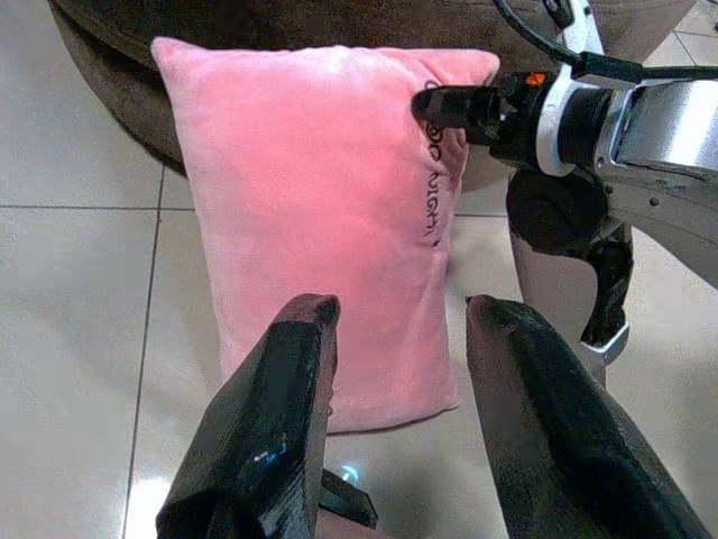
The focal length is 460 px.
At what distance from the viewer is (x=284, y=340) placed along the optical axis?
0.247 feet

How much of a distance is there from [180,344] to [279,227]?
258mm

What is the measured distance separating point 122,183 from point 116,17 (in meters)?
0.256

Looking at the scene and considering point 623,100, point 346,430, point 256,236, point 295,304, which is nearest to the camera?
point 295,304

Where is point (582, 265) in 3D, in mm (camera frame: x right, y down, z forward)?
(184, -6, 384)

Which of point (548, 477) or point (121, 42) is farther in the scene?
point (121, 42)

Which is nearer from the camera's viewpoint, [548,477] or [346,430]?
[548,477]

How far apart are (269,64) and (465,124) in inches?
6.05

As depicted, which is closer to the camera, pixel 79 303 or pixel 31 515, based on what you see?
pixel 31 515

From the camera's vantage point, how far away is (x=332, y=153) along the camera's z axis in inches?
13.98

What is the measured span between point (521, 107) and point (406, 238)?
146 mm

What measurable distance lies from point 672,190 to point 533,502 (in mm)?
260

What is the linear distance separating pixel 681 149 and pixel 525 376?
0.748ft

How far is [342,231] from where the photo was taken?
14.89 inches

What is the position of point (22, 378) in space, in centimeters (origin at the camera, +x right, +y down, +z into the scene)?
(-37.6, 11.7, 49.3)

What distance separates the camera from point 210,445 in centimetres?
6.3

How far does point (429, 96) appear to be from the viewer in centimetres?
34.1

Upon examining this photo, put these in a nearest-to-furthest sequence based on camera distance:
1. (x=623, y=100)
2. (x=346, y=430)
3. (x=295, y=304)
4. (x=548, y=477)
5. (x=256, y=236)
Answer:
(x=548, y=477) < (x=295, y=304) < (x=623, y=100) < (x=256, y=236) < (x=346, y=430)

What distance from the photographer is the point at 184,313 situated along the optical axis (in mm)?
562

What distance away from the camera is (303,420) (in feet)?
0.207

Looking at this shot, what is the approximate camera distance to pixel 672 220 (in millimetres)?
272

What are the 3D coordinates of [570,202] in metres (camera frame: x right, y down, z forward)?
(0.152, -0.052, 0.336)

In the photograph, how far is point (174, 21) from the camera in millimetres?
395
